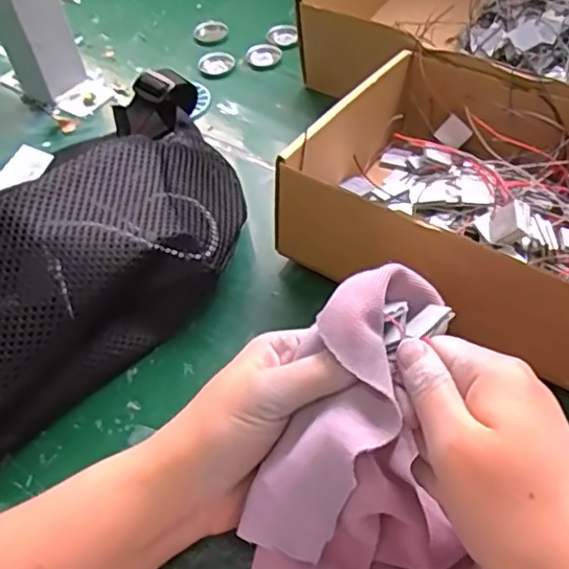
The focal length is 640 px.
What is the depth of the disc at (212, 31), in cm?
59.5
